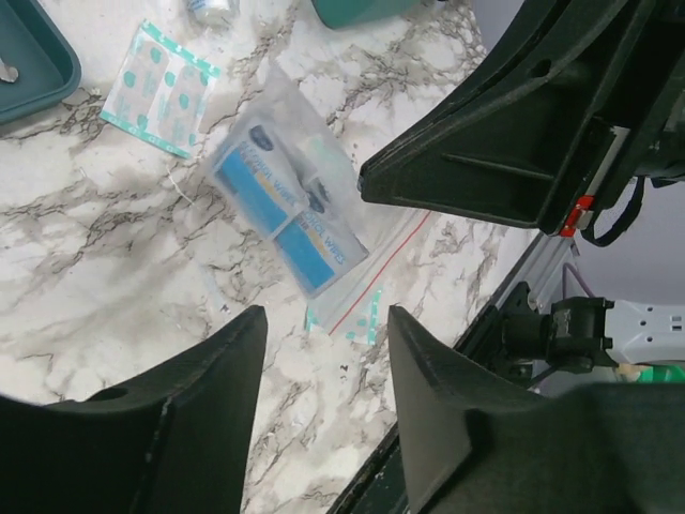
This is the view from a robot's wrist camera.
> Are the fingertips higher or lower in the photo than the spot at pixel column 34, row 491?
higher
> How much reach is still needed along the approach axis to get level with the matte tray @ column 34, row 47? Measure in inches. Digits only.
7.7
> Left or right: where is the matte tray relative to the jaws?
left
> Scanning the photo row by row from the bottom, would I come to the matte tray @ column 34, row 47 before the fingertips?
no
